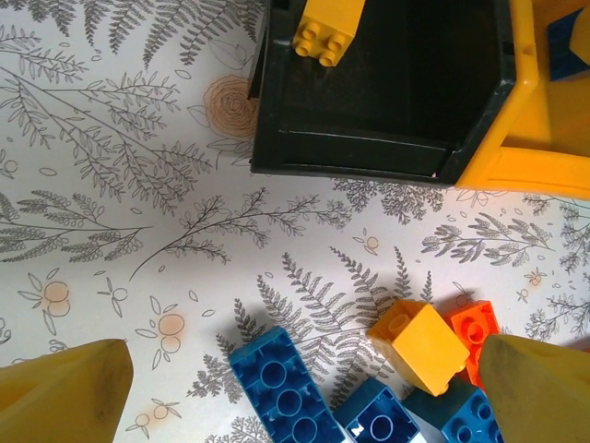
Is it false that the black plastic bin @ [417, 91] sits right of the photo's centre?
no
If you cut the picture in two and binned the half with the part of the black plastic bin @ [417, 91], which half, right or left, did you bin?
right
